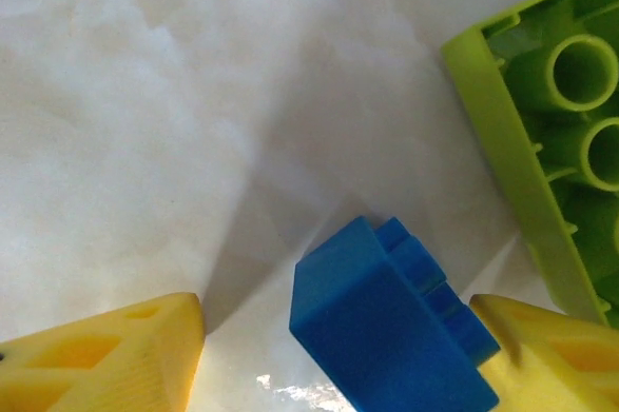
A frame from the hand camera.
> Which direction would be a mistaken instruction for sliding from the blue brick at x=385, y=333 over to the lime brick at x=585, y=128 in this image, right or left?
left
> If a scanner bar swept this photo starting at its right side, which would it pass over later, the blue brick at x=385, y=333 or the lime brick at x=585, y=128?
the blue brick
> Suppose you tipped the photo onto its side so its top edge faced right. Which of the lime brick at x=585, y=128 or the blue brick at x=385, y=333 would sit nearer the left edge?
the blue brick
